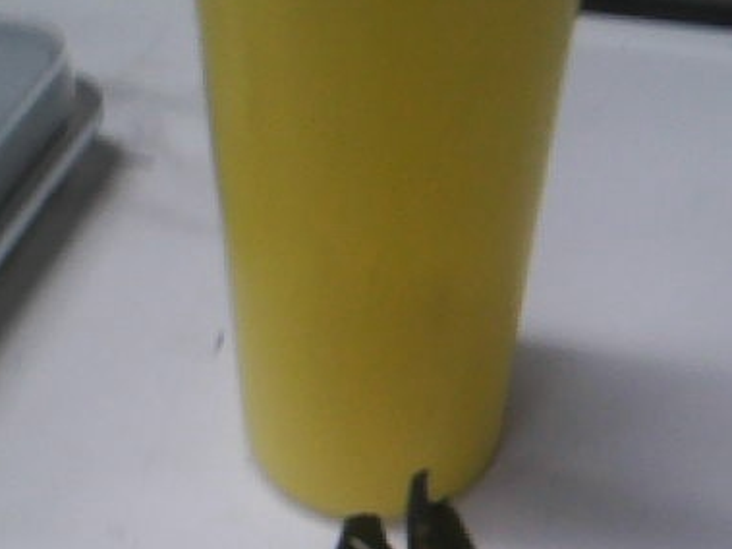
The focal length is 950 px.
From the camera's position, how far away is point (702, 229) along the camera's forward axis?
0.288 meters

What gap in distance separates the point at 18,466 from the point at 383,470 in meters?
0.084

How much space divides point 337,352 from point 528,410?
75 mm

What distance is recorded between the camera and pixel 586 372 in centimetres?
24.2

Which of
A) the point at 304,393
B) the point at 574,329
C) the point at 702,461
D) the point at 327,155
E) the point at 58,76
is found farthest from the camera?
the point at 58,76

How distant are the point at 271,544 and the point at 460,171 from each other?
95 millimetres

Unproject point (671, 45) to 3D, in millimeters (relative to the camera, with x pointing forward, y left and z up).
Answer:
(374, -119, 89)

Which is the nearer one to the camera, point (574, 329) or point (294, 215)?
point (294, 215)

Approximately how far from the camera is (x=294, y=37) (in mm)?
135

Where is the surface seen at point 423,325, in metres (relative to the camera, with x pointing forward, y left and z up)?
(0.172, -0.011, -0.009)

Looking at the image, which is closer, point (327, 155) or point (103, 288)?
point (327, 155)

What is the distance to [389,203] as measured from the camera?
0.153 m

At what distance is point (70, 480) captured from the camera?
21.3cm

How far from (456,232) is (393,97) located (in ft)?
0.096

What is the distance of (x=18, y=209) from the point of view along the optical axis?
0.253 meters

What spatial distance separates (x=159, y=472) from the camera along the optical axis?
0.705ft

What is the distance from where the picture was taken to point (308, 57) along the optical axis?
0.136m

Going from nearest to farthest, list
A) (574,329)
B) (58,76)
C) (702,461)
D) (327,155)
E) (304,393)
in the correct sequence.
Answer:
(327,155), (304,393), (702,461), (574,329), (58,76)

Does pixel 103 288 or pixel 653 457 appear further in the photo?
pixel 103 288

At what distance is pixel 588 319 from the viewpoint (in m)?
0.257

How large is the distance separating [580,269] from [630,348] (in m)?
0.033

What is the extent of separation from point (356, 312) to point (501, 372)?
4.8 centimetres

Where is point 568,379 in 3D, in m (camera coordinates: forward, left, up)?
(0.240, -0.052, -0.027)
